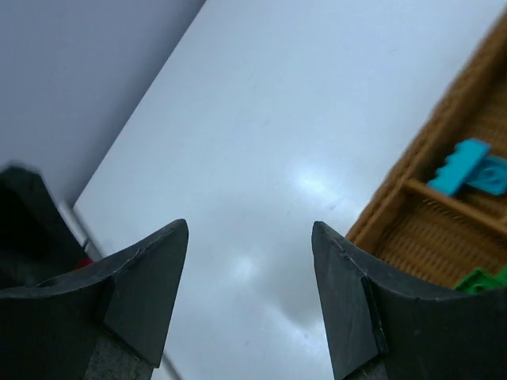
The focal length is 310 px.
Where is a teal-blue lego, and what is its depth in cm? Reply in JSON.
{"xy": [470, 150], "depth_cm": 30.3}
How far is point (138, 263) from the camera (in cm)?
9.1
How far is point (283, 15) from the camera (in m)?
0.556
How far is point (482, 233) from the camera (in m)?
0.302
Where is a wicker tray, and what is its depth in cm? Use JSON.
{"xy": [436, 237], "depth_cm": 32.4}
